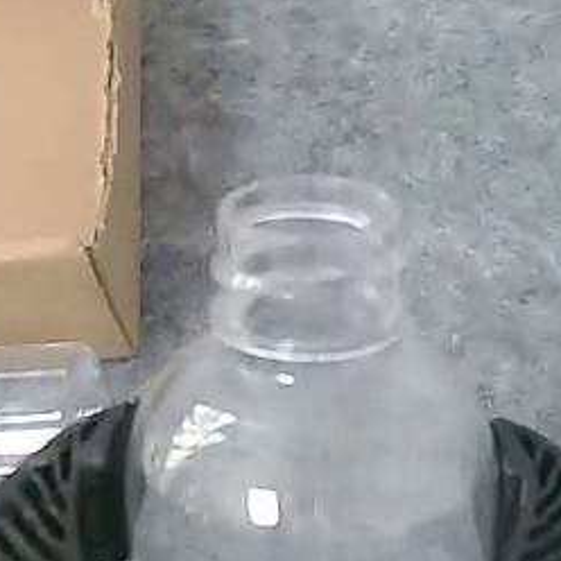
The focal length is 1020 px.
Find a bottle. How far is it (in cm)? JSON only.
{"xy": [311, 507], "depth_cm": 11.5}
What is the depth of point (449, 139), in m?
0.293
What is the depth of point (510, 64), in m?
0.307
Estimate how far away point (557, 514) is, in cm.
11.4
